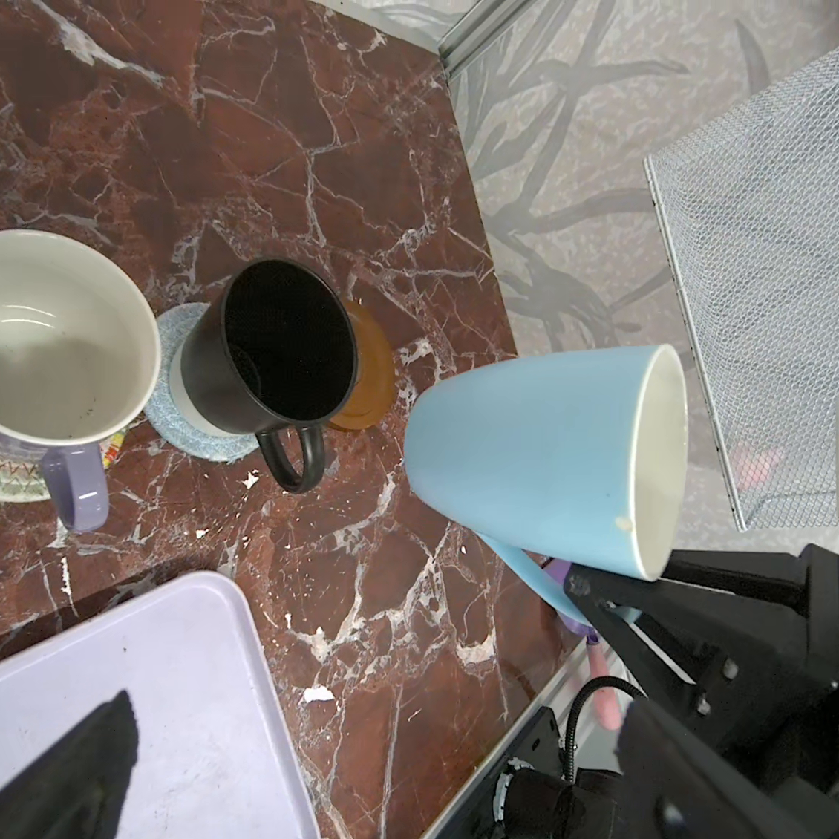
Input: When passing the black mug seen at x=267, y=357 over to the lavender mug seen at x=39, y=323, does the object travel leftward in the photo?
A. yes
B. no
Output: A
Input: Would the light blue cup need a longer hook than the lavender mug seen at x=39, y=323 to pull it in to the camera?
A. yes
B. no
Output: B
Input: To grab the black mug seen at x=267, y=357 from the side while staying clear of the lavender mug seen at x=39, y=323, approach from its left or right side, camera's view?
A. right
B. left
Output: A
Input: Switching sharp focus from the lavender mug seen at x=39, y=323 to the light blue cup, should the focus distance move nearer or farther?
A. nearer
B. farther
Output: A
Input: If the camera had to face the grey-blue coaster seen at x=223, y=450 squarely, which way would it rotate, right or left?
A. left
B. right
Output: A
